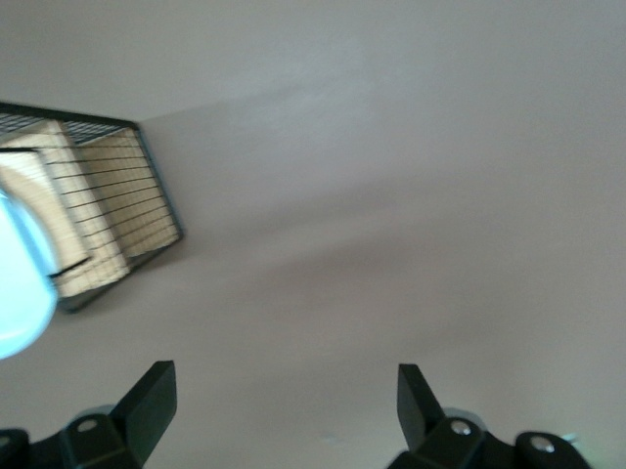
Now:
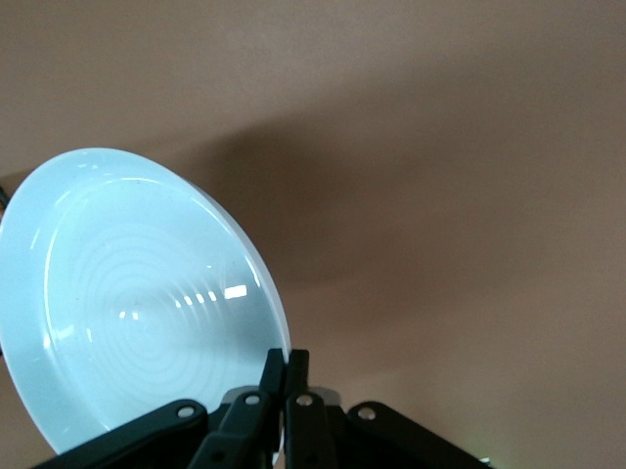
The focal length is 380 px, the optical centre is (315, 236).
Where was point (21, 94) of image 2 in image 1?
[180, 47]
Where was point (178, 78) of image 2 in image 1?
[315, 36]
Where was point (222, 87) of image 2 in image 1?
[351, 45]
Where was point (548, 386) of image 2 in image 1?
out of view
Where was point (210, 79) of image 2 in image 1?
[342, 38]
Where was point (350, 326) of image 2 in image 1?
[442, 276]
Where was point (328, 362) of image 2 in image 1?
[418, 315]
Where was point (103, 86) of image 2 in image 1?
[251, 41]
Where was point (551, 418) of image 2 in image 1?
out of view
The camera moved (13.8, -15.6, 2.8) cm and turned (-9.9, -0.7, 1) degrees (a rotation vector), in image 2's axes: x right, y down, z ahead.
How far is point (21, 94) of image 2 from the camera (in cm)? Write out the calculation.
Same point in image 1: (180, 47)
Lens distortion: small
Corrected for the turn = (180, 47) rotated by (9.9, 0.7, -1) degrees = (166, -40)
Shift in x = 166 - 21 = 145 px
Pixels from centre = 166 - 315 = -149 px
Depth = (focal length * move right - pixels from centre * move ahead) / shift = (380 * 13.8 - (-149) * 2.8) / 145 = (5244 - (-417.2)) / 145 = 5661.2 / 145 = 39.0 cm
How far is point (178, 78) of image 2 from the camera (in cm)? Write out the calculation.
Same point in image 1: (315, 36)
Lens distortion: small
Corrected for the turn = (315, 36) rotated by (9.9, 0.7, -1) degrees = (315, -57)
Shift in x = 315 - 178 = 137 px
Pixels from centre = 315 - 315 = 0 px
Depth = (focal length * move right - pixels from centre * move ahead) / shift = (380 * 13.8 - 0 * 2.8) / 137 = (5244 - 0) / 137 = 5244 / 137 = 38.3 cm
